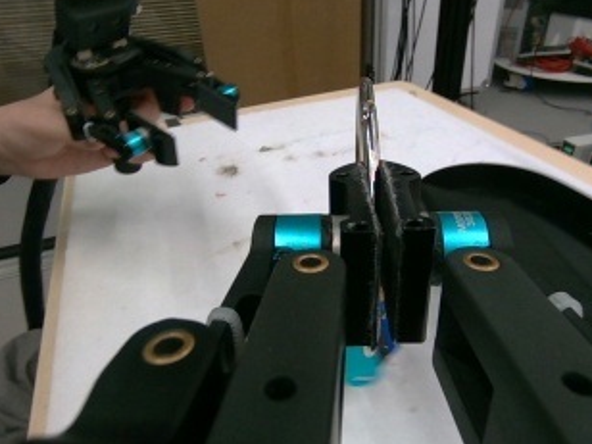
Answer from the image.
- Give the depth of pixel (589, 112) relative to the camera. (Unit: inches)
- It's roughly 87.7 inches from the lens.
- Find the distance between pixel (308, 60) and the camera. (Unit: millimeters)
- It's about 1938 millimeters away.
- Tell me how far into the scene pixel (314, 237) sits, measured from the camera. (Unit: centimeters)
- About 9.1 centimeters.
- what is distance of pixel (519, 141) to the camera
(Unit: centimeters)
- Approximately 55.0 centimeters.
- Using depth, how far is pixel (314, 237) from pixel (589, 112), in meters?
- Estimated: 2.791 meters.
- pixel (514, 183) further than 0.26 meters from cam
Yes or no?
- yes
